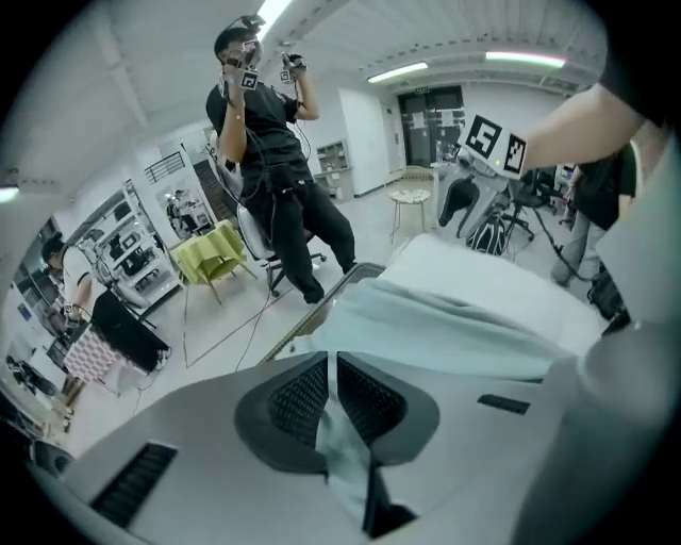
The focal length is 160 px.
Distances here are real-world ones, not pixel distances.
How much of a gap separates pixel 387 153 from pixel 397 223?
305.7 centimetres

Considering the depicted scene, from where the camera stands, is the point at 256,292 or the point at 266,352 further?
the point at 256,292

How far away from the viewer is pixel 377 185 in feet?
12.621

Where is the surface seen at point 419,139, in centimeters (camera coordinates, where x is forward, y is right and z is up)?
(373.3, 253.6, 405.5)

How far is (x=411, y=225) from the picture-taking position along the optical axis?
201.8cm

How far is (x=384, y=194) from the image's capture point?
3404 mm

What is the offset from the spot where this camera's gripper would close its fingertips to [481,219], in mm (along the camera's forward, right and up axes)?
(82, 216, 135)

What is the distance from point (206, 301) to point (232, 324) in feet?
2.355

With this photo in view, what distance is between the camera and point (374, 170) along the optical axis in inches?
140.39

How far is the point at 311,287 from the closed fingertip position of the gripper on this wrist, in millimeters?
974

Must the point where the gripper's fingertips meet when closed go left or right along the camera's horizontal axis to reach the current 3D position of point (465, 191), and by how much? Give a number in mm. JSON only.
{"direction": "right", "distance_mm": 224}

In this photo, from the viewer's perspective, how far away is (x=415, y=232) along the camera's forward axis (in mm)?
1851

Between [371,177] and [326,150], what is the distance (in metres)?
1.277

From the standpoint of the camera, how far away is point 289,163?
0.614 m

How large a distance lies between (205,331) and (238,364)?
641 mm

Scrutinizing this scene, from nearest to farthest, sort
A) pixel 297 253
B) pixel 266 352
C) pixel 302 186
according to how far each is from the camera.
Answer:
1. pixel 302 186
2. pixel 297 253
3. pixel 266 352

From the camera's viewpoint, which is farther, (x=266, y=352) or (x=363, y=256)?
(x=363, y=256)

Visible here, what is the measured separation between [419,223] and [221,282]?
281.3 cm

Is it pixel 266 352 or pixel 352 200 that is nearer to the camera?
pixel 266 352

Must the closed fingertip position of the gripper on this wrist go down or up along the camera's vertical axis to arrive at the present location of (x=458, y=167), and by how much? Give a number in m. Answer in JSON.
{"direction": "up", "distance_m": 0.237}

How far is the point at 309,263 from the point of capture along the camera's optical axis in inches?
36.57

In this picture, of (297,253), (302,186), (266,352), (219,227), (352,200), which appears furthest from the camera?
(352,200)

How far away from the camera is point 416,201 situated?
1.355 m

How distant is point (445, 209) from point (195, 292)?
2787mm

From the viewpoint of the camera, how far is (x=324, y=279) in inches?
59.22

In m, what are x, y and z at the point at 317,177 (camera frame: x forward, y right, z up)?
(3.638, -0.474, 2.382)

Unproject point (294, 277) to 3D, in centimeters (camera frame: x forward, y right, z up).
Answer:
(94.1, -25.4, -2.9)
